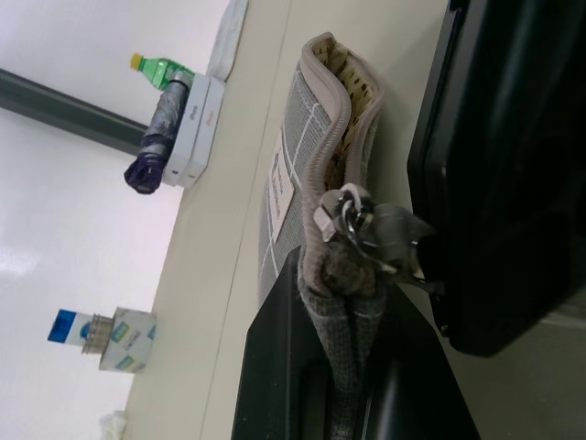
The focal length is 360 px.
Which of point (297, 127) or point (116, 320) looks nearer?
point (297, 127)

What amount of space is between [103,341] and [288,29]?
0.466 metres

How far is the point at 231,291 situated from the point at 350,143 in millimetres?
220

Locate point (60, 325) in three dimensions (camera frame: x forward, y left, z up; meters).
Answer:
(0.492, 0.318, -0.142)

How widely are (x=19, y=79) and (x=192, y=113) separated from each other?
53.3cm

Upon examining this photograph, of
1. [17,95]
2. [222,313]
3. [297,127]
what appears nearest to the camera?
[297,127]

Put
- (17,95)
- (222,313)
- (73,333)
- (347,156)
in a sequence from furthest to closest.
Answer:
(17,95)
(73,333)
(222,313)
(347,156)

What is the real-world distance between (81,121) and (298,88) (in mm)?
880

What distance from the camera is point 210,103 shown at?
575 millimetres

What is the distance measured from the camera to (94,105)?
2.841 feet

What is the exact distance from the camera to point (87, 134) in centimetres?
87.4

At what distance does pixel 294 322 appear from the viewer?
62 millimetres

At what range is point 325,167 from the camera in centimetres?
8.2

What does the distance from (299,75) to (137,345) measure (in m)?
0.489

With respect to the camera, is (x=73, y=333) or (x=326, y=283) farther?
(x=73, y=333)

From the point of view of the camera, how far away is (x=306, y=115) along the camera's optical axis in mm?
127

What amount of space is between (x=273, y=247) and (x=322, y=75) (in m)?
0.066

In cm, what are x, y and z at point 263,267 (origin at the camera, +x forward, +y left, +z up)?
(15.4, 1.2, -1.9)

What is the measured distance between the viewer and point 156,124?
56.5cm

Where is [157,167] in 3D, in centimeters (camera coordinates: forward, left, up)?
(54.4, 20.4, 8.3)

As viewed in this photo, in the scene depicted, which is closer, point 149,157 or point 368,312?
point 368,312

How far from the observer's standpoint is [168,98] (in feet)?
1.944

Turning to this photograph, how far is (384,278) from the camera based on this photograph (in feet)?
0.201
